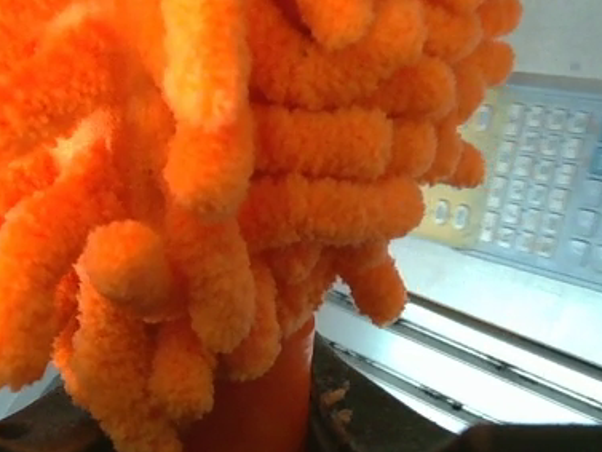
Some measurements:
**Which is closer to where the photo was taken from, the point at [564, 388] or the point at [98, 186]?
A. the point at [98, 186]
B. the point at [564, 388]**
A

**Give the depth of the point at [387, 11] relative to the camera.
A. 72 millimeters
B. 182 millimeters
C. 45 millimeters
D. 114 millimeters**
A

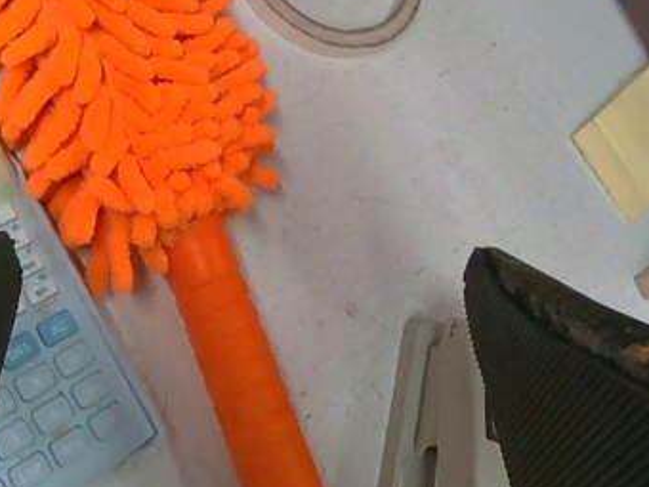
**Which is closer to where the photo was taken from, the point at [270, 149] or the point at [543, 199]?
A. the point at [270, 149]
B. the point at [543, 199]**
A

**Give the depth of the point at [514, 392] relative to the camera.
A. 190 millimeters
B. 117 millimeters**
B

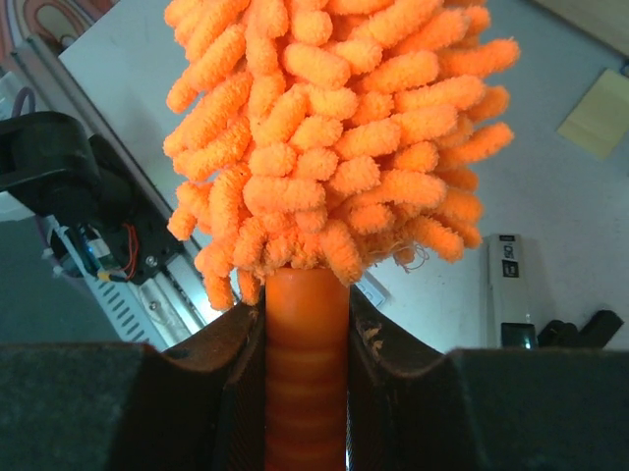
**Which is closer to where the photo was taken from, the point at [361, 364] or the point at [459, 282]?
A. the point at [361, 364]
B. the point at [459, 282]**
A

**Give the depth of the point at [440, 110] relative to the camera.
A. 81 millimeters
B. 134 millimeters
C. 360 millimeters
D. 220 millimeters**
A

